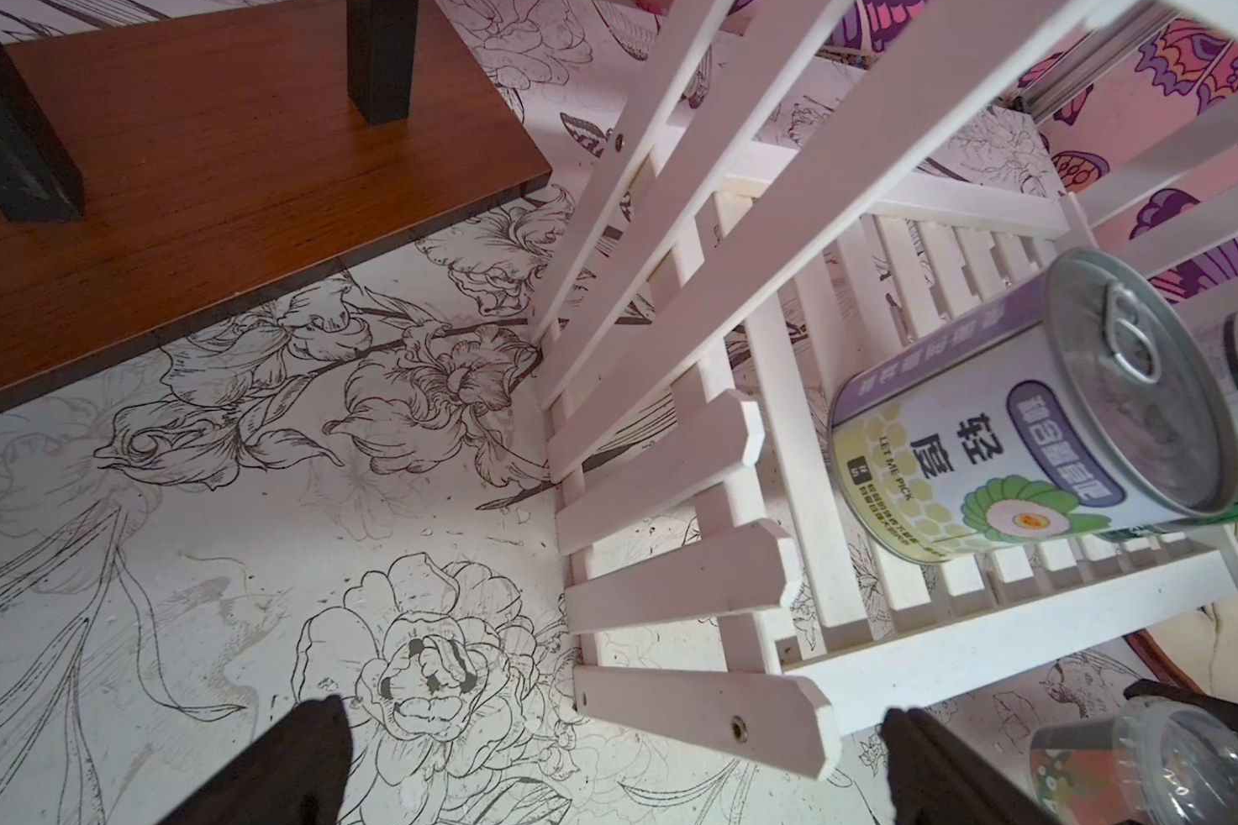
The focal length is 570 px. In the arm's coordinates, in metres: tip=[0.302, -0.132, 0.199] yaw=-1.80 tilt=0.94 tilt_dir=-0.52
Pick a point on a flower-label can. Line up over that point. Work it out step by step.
Flower-label can: at (1048, 423)
Going straight down, the gripper lands at: (461, 702)
Gap right in the image ≈ 0.113 m
Gap up in the image ≈ 0.064 m
Image right, in the arm's axes = (cos(yaw), sin(yaw)) = (cos(-1.80), sin(-1.80)) = (-0.227, -0.974)
Image up, in the arm's axes = (-sin(yaw), cos(yaw)) = (0.974, -0.227)
Move = gap right × image right + gap up × image up = 0.113 × (-0.227, -0.974) + 0.064 × (0.974, -0.227) = (0.037, -0.125) m
Goal = tip + move = (0.302, -0.132) + (0.037, -0.125) = (0.339, -0.257) m
Distance to move = √(0.037² + (-0.125)²) = 0.130 m
Lined up already (within 0.02 m)? 0.130 ≥ 0.02, so no
